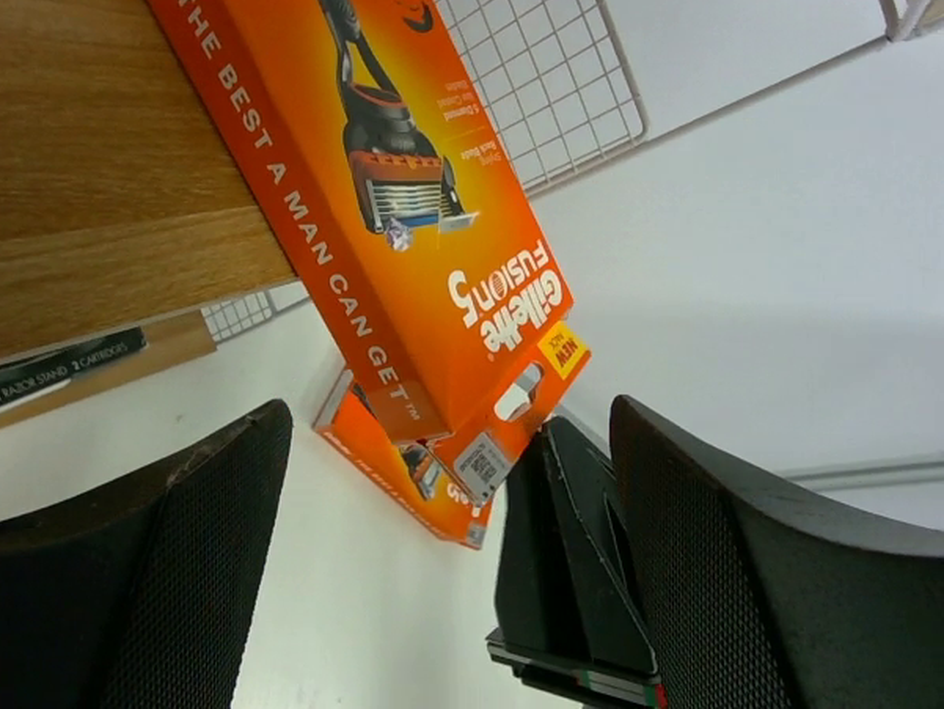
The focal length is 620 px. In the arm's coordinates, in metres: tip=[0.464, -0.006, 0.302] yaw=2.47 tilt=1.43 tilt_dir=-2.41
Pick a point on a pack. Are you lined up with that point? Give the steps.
Pack: at (380, 191)
Where the gripper would land if lowered vertically: (340, 440)
Gap right in the image ≈ -0.015 m (measured parallel to the ground, though from here the point appears right of the landing spot)
Gap up in the image ≈ 0.064 m
Image right, in the arm's axes = (cos(yaw), sin(yaw)) = (cos(2.47), sin(2.47)) = (-0.783, 0.622)
Image up, in the arm's axes = (-sin(yaw), cos(yaw)) = (-0.622, -0.783)
Move = gap right × image right + gap up × image up = -0.015 × (-0.783, 0.622) + 0.064 × (-0.622, -0.783) = (-0.028, -0.059) m
New position = tip + move = (0.464, -0.006) + (-0.028, -0.059) = (0.436, -0.065) m
Length of the move = √((-0.028)² + (-0.059)²) = 0.065 m
Lined up (within 0.02 m)? 0.065 ≥ 0.02, so no
